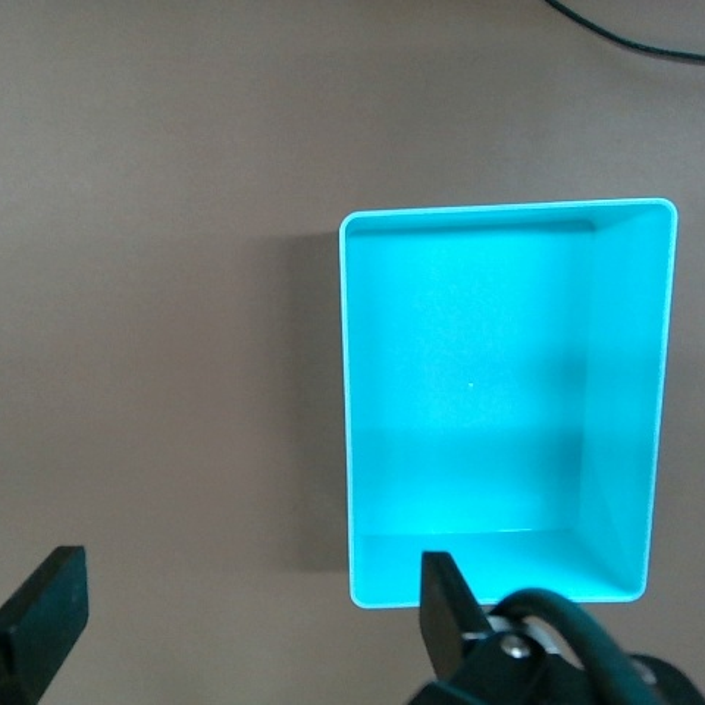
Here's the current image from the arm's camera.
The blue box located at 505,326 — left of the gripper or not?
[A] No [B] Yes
[A]

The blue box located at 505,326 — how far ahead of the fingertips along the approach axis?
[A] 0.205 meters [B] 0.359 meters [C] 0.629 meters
[B]

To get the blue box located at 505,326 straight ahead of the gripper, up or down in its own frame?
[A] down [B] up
[B]

